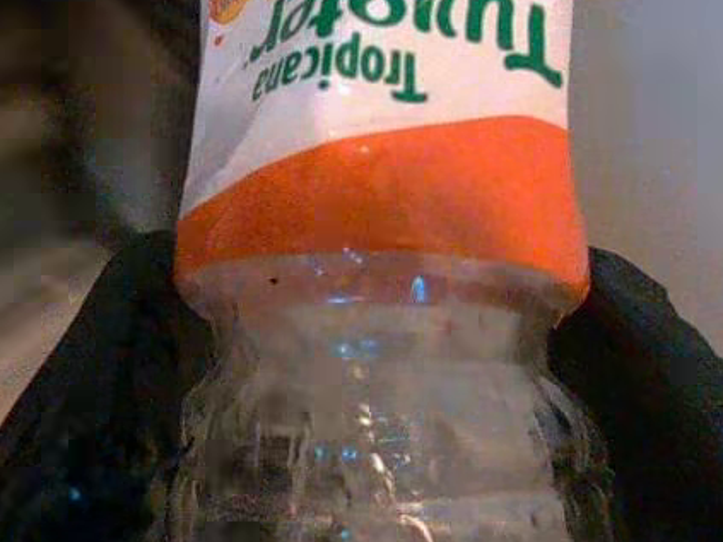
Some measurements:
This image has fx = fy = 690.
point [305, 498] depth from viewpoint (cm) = 7
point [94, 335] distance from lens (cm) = 7
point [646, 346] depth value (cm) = 7
